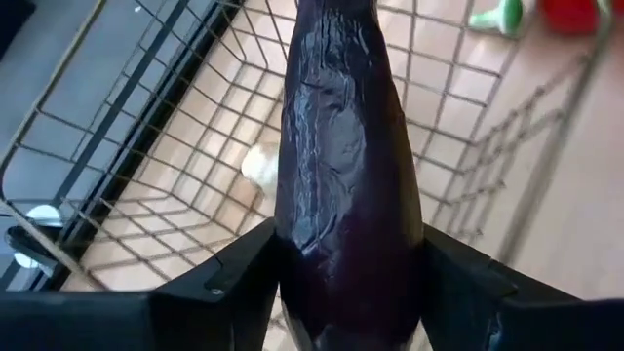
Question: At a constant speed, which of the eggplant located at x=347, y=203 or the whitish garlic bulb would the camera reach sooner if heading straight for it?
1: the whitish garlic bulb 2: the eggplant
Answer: 2: the eggplant

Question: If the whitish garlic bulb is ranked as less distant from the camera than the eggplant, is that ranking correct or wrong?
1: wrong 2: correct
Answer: 1: wrong

